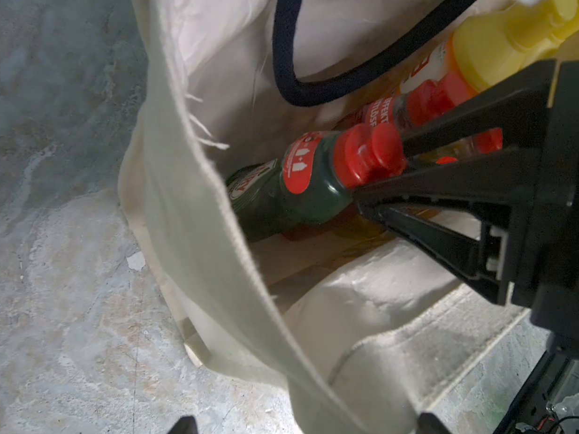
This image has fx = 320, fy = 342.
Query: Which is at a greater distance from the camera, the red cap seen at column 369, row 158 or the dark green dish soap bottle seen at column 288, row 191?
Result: The dark green dish soap bottle.
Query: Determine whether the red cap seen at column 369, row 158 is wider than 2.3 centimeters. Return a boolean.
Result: True
